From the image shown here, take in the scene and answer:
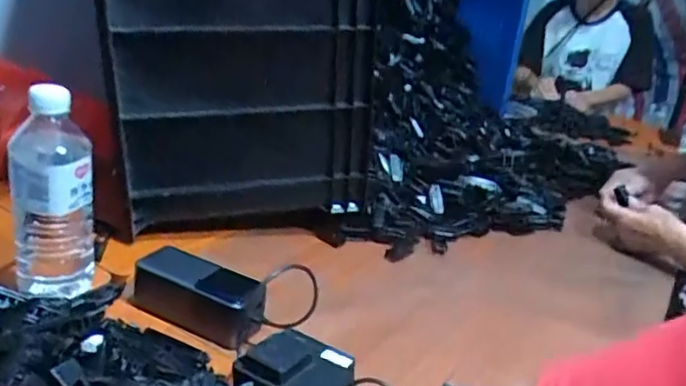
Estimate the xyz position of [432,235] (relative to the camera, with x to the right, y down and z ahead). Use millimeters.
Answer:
(128, 60, 840)

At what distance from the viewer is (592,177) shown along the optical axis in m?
1.229

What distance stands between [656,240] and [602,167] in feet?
1.463

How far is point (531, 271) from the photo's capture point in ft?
2.731

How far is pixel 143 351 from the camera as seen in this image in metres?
0.501

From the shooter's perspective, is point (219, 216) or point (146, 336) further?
point (219, 216)

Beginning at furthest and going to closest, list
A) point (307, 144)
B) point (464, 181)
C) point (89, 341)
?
point (464, 181)
point (307, 144)
point (89, 341)

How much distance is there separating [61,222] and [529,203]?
690 mm

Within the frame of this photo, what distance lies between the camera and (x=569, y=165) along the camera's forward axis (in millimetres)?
1265

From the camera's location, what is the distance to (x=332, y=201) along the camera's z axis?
796mm

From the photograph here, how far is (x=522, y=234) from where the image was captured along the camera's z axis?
35.91 inches

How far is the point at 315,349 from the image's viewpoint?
49.4 centimetres

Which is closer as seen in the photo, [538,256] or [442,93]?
[538,256]

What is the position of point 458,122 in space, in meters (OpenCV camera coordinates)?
(0.253, -0.155, 1.285)

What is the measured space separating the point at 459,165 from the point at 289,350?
70.7cm

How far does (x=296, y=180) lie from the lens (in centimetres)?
77.9

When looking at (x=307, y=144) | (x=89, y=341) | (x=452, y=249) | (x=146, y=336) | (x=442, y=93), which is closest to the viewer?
(x=89, y=341)

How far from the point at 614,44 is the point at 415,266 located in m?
2.311

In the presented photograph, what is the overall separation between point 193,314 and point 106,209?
0.714 ft

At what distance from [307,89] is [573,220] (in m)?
0.488

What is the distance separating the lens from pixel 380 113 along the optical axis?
1214mm

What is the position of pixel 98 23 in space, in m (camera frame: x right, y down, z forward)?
(-0.270, -0.188, 0.648)

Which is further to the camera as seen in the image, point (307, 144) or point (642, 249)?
point (642, 249)
